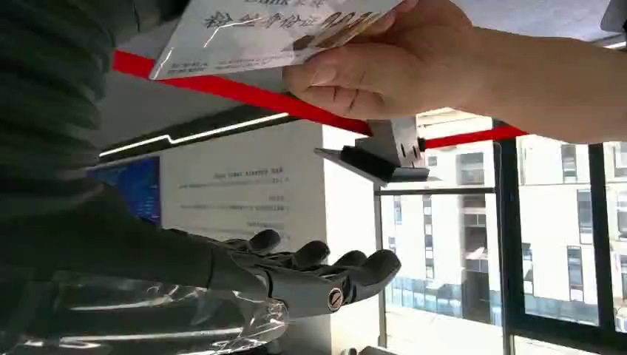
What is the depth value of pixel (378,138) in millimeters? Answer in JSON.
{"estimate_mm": 1032}

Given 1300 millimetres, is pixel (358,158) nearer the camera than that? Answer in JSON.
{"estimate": true}

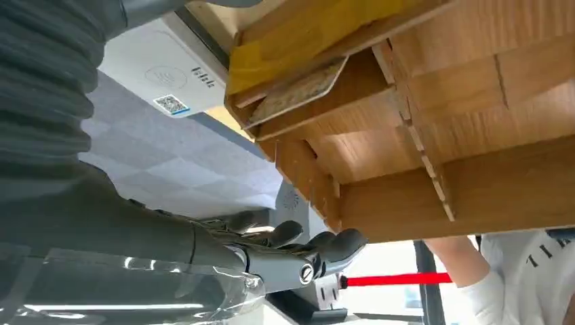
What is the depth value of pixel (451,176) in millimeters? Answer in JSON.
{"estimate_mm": 237}

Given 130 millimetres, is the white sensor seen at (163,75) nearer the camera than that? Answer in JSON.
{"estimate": false}

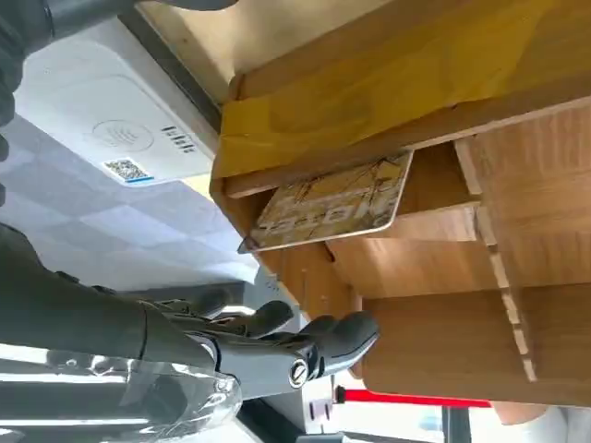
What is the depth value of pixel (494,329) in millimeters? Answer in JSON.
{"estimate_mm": 232}

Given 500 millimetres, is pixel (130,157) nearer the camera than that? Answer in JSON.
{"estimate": true}

